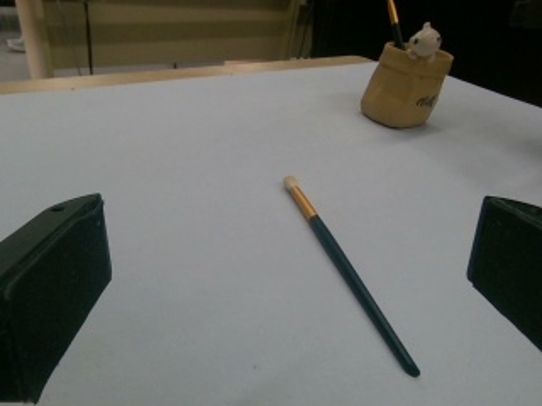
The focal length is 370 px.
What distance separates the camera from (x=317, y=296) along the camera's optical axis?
19.6cm

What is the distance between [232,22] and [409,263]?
1727 millimetres

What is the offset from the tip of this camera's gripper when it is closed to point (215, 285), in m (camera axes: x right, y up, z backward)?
(-0.033, -0.037, -0.078)

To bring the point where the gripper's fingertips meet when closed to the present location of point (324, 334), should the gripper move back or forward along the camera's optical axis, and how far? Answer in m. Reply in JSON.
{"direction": "forward", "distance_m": 0.064}

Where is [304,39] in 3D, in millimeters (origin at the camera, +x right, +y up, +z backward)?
(170, 848, -1910)

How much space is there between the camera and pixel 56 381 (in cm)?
13.9

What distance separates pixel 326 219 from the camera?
0.253 m

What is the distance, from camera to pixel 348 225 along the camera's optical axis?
0.251 m

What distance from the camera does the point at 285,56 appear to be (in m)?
1.979

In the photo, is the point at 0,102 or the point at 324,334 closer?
the point at 324,334

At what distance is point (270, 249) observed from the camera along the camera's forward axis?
0.220 meters

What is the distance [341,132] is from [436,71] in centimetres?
11.5

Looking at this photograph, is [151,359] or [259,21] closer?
[151,359]

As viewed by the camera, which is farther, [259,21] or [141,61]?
[259,21]

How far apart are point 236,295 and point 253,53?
6.080 feet

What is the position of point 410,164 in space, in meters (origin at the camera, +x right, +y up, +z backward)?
(0.127, 0.035, -0.343)

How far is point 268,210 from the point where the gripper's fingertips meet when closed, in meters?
0.138

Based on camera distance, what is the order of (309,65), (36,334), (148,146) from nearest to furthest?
(36,334), (148,146), (309,65)

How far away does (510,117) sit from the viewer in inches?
19.90

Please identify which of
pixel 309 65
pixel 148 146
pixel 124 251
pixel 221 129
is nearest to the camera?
pixel 124 251

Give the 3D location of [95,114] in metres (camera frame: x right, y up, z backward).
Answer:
(-0.162, 0.082, -0.328)

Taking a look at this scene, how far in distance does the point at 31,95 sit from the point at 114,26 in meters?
1.277

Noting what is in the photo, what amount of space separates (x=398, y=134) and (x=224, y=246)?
26.5 cm

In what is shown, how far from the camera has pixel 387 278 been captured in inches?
8.48

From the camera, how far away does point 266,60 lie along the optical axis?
1919mm

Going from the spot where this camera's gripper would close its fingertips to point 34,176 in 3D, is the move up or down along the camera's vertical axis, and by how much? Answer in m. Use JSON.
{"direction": "up", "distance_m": 0.024}

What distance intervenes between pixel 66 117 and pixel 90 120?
0.067 ft
